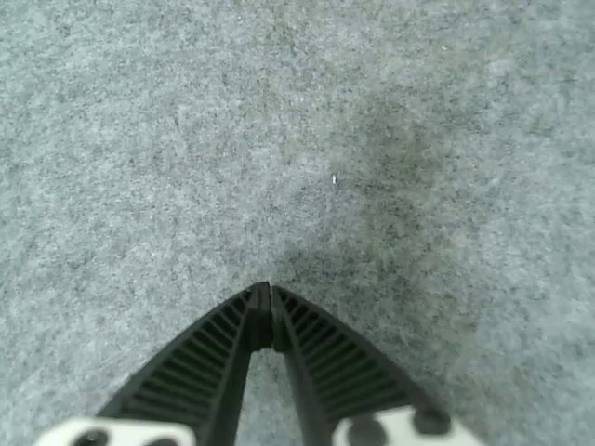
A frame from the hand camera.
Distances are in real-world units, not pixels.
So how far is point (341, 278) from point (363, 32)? 0.115 m
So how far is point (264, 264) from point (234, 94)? 0.079 m
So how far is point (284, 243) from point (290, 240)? 0.003 m
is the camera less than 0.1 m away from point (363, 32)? No
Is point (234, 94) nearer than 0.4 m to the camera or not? Yes
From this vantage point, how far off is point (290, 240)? 0.166 m
